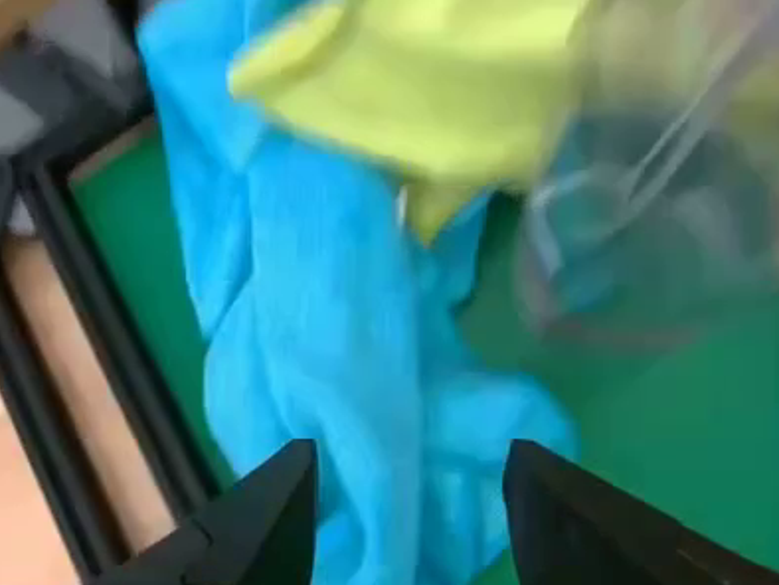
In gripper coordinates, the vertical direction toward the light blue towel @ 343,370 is down.
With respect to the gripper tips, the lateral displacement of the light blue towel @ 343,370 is 0.7 cm left.
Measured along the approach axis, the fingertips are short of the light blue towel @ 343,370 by 13.7 cm.
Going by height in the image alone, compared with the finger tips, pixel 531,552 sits lower.
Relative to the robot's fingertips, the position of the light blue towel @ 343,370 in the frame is higher.
